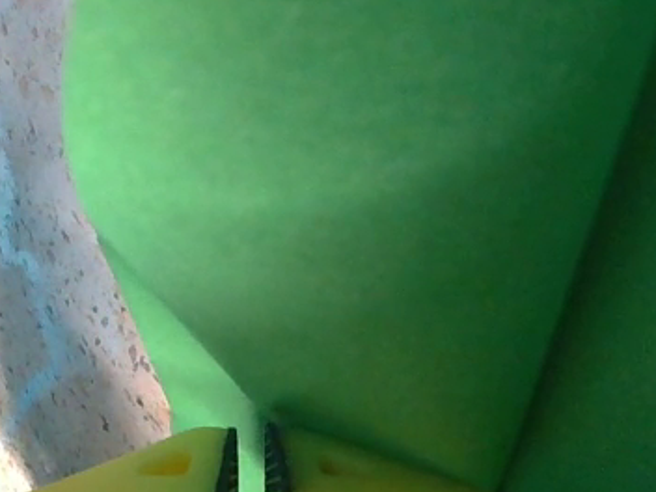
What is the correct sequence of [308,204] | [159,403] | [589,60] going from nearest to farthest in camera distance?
[589,60] < [308,204] < [159,403]

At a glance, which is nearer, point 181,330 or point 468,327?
point 468,327

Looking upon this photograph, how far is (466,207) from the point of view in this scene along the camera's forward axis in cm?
6.7

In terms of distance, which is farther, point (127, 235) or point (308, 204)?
point (127, 235)

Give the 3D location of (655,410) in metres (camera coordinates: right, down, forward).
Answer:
(0.025, 0.013, 0.061)

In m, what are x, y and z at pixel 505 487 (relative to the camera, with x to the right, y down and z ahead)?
(0.017, 0.024, 0.076)

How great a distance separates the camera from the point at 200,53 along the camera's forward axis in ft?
0.267

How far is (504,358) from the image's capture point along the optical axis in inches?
2.76

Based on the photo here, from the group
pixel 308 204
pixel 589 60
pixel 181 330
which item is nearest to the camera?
pixel 589 60

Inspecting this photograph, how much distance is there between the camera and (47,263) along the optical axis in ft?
0.459

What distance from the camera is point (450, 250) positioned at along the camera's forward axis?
0.226ft

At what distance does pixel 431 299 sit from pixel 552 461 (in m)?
0.018

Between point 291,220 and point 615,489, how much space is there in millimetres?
39

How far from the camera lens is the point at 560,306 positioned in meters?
0.066

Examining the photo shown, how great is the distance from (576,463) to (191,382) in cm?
5.4

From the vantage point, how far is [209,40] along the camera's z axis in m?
0.080

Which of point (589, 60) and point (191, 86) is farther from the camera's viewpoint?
point (191, 86)

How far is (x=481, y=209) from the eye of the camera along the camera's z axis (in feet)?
0.217

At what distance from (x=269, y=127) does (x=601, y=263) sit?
0.036m

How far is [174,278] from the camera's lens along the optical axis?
3.81 inches

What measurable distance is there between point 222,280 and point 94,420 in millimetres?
74

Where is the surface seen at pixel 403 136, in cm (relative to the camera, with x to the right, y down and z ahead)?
(0.7, -1.0, 6.8)
